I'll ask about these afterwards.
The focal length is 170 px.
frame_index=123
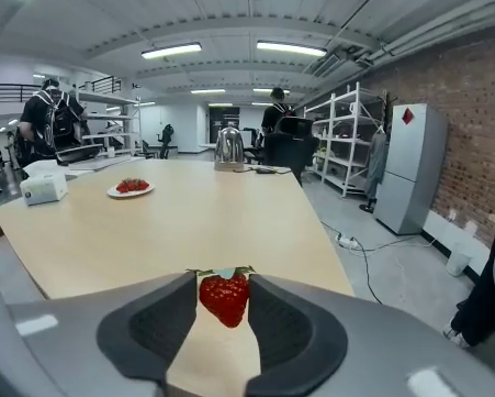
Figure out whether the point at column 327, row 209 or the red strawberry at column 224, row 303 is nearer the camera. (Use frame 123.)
red strawberry at column 224, row 303
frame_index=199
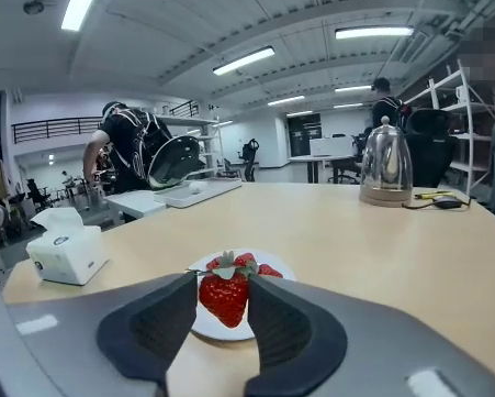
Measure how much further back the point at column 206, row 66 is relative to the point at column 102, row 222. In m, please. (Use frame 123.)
3.34
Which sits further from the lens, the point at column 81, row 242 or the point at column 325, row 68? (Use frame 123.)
point at column 325, row 68
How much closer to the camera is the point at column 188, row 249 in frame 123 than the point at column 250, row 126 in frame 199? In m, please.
4.79
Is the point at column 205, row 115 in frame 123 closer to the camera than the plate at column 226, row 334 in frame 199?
no
